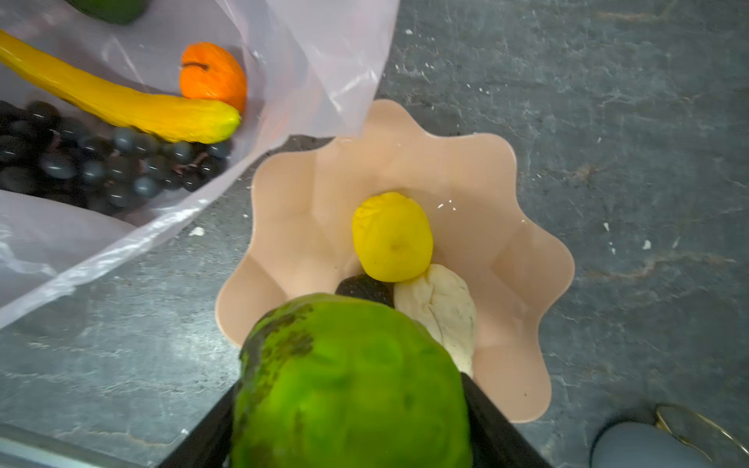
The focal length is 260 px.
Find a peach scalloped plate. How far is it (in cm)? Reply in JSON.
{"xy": [513, 264], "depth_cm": 22.1}
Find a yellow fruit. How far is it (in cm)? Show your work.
Position in the image: (393, 242)
Opposite edges: (380, 194), (403, 280)
Size in pixels = sqrt((403 - 380)^2 + (280 - 194)^2) = 89 px
Actual size: about 6.4 cm
Depth = focal length * actual size / size in pixels = 260 * 6.4 / 89 = 18.7 cm
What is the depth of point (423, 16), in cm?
27.6
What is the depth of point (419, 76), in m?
0.271
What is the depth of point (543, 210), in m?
0.270
